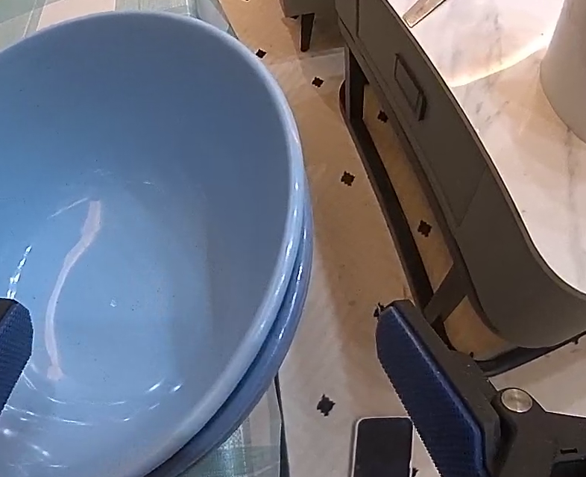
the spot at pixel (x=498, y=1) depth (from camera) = 16 inches
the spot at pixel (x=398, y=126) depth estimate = 21 inches
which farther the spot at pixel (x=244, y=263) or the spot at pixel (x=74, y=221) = The spot at pixel (x=74, y=221)
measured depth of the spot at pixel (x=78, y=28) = 6 inches
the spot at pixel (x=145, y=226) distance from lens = 7 inches
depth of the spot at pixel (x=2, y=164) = 6 inches
